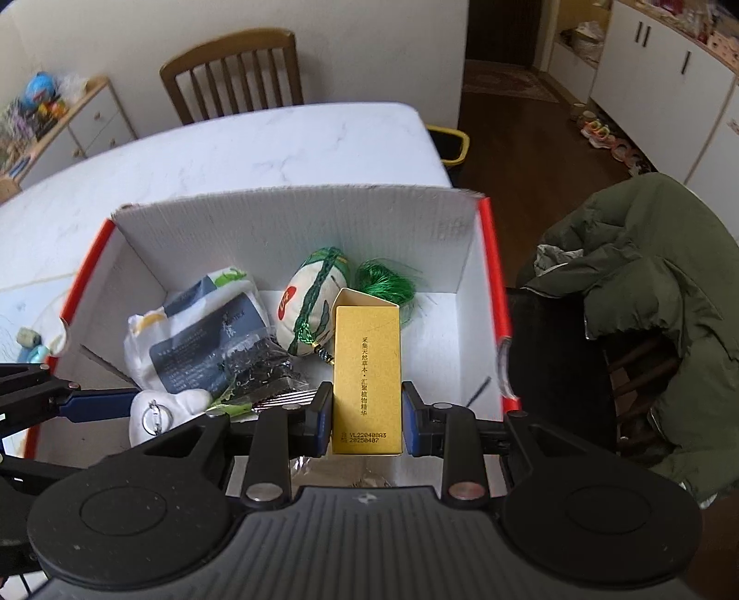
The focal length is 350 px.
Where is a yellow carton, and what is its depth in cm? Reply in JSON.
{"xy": [367, 369], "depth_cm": 13.3}
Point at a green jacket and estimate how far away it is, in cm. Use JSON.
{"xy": [647, 277], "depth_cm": 37.6}
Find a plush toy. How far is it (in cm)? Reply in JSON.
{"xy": [160, 411], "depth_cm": 15.4}
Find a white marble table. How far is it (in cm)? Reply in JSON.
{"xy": [231, 143], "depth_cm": 42.1}
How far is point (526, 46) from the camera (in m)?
1.957
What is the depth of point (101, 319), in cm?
20.4
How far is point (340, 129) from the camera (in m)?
0.414
